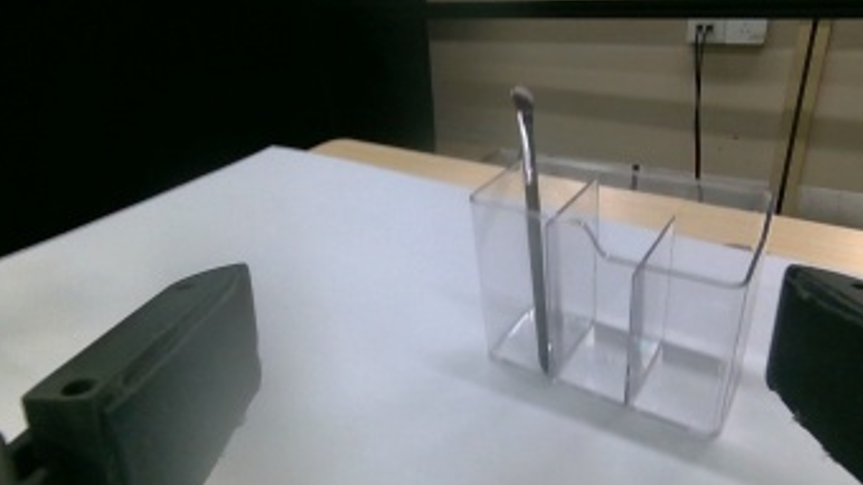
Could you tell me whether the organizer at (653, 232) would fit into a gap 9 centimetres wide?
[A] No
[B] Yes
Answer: [A]
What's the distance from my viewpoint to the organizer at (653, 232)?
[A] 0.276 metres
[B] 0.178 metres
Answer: [A]
